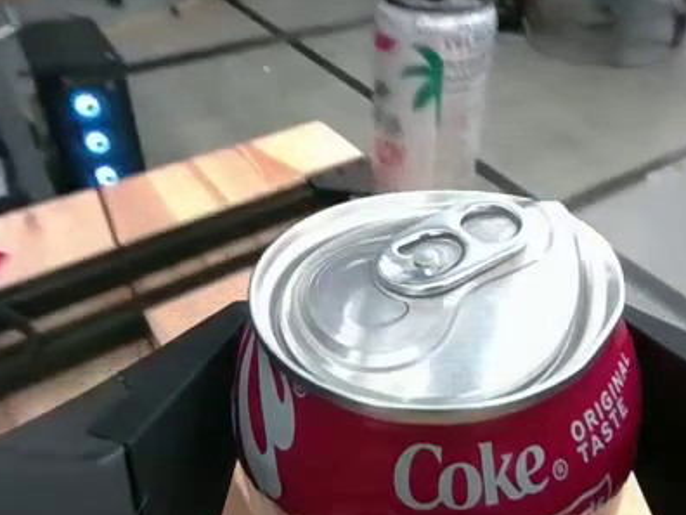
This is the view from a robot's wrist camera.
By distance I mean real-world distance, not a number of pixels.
[request] Next, the distance between the spot at pixel (392, 458) and the spot at pixel (659, 462).
[reply] 44 mm
[request] Quick sanity check: the spot at pixel (600, 103) more than 3000 mm out from the camera?
[reply] nope
[request] Along the viewing direction, how far away is the spot at pixel (659, 462)?
[reply] 83 mm
[request] Any idea how far the spot at pixel (660, 92) is from the spot at pixel (224, 158)?
[reply] 2658 mm
[request] Let me know the depth of the spot at pixel (660, 92).
[reply] 2529 mm
